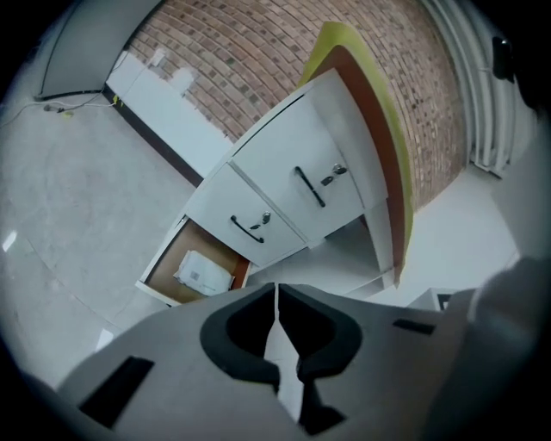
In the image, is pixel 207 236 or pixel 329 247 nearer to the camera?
pixel 207 236

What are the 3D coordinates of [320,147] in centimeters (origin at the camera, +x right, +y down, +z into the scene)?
(8.7, -13.8, 22.1)

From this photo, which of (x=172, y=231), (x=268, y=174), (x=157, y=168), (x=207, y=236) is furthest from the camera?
(x=157, y=168)

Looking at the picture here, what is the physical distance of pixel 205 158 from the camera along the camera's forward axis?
2.227ft

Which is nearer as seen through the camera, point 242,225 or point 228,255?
point 242,225

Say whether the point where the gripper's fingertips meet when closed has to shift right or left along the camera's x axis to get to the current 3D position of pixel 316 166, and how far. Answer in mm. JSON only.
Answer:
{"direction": "right", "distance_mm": 75}

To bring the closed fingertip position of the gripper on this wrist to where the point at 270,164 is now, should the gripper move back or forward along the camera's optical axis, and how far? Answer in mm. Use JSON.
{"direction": "forward", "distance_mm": 130}

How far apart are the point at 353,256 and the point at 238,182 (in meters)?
0.81

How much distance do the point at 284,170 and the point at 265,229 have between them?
0.534ft

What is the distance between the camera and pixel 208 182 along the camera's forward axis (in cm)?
26.2

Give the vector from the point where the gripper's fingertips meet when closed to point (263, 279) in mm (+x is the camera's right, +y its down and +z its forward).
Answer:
(-84, 334, 698)

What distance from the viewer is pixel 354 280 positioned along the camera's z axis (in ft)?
2.10

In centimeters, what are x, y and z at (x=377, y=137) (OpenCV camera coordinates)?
(20.2, -16.3, 19.0)

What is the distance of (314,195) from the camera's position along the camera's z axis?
0.28 metres

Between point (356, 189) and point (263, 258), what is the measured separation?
33.9cm

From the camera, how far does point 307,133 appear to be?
207 millimetres

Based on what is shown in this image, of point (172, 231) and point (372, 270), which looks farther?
point (372, 270)

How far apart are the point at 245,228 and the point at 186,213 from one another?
0.548 feet

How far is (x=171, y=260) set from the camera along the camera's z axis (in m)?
0.34

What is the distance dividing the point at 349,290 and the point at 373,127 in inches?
29.89

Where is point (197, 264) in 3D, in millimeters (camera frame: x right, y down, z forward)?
(-253, 146, 380)

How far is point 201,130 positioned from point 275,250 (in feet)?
2.50

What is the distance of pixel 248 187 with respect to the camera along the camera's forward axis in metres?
0.27

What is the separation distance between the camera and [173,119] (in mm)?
528

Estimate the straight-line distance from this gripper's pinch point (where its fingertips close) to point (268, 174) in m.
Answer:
0.20

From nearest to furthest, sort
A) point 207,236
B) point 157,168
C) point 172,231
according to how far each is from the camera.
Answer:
point 172,231
point 207,236
point 157,168

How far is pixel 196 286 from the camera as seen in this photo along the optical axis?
0.35 m
